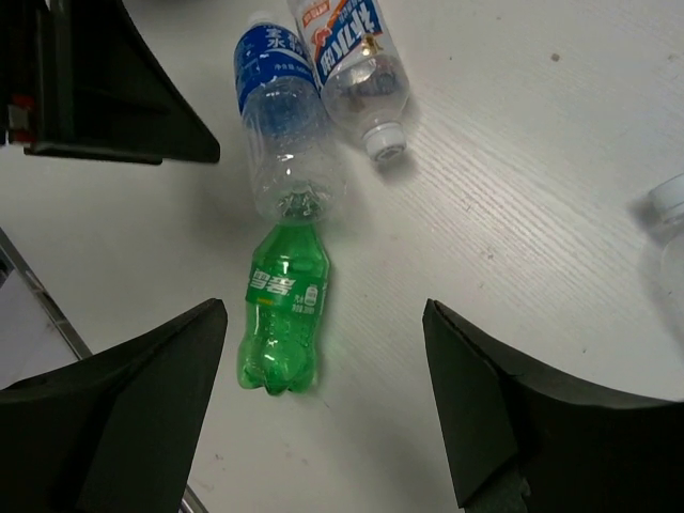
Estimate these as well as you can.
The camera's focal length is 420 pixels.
Which of the green bottle located at column 291, row 264 or the blue label located at column 269, row 52 sits with a smaller gap to the image's lower border?
Answer: the green bottle
When the gripper slides sideways to push the blue label located at column 269, row 52, which side of the gripper leads, right or left, from the camera's view?
Answer: left
With pixel x growing to the right, is the gripper's x-coordinate smaller or larger than the blue label located at column 269, row 52's in the camera image?
Answer: larger
